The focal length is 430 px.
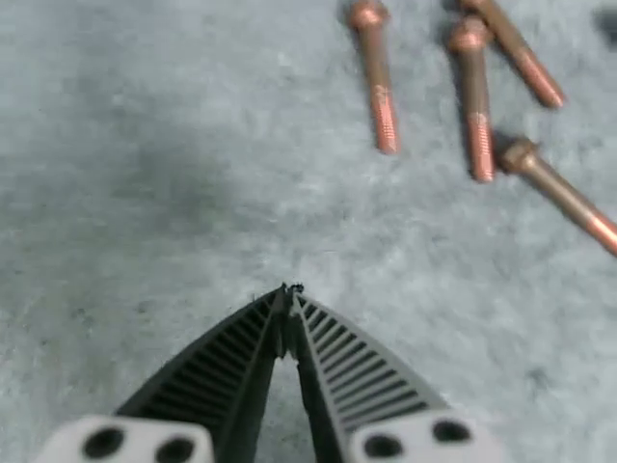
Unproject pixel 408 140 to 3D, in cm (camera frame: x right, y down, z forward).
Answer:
(4.6, -4.2, 20.2)

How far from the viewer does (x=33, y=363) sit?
0.722 ft

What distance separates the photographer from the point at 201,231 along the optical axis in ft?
0.70

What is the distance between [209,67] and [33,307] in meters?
0.15

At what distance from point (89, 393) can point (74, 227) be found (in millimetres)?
83

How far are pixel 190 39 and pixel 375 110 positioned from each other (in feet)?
0.33

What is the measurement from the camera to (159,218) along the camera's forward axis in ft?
0.71

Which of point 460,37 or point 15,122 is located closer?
point 460,37

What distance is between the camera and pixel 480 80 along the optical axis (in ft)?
0.63

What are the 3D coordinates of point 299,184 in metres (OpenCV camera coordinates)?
(-0.005, -0.022, 0.207)

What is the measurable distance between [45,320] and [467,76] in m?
0.23

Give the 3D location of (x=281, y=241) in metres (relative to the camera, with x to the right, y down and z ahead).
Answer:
(-0.013, 0.005, 0.207)

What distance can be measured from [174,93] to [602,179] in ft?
0.67

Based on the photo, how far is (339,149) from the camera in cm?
20.5

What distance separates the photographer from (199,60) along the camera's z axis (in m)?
0.22

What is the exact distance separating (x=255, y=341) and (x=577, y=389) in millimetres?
160

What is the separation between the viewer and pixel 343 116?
0.21 m

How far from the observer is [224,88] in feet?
0.70

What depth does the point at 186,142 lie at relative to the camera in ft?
0.71
